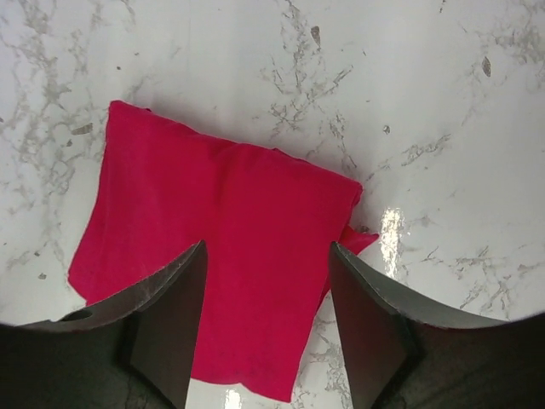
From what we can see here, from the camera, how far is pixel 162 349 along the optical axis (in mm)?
88

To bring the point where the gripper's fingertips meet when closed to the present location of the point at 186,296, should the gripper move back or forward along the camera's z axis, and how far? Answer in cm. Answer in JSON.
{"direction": "back", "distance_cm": 3.7}

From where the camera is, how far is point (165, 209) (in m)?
0.278

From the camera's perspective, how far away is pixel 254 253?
255 millimetres

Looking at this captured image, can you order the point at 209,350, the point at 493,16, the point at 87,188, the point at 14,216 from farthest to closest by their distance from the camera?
the point at 14,216
the point at 87,188
the point at 209,350
the point at 493,16

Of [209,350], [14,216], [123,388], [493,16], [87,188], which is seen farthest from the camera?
[14,216]

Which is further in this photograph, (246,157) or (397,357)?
(246,157)

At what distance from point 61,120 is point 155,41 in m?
0.127

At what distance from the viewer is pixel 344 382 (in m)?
0.288

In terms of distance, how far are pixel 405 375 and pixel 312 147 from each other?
0.224m

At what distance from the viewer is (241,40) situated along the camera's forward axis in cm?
27.9

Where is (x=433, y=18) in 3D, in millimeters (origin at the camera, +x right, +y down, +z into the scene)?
(120, -138, 243)

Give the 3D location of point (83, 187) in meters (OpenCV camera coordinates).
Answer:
(-0.189, -0.018, 0.332)

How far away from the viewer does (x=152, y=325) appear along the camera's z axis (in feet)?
0.265

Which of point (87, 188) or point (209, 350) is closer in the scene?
point (209, 350)

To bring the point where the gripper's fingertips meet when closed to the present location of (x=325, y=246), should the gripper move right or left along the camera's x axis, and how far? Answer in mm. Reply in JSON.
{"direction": "right", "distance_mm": 40}

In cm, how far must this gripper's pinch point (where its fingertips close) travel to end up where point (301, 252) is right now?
9.6

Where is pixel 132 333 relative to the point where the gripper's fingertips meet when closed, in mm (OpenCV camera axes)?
(-27, 6, -79)

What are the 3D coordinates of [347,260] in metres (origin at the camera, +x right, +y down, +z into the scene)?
(0.028, 0.020, 0.121)

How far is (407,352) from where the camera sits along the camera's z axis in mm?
64

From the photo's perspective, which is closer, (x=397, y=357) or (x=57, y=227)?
(x=397, y=357)

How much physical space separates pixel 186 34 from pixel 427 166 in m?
0.231

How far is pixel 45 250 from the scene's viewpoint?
353mm

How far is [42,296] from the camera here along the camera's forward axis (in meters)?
0.361

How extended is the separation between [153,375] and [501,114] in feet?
0.898

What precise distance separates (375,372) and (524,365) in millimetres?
51

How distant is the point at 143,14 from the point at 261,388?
1.120 ft
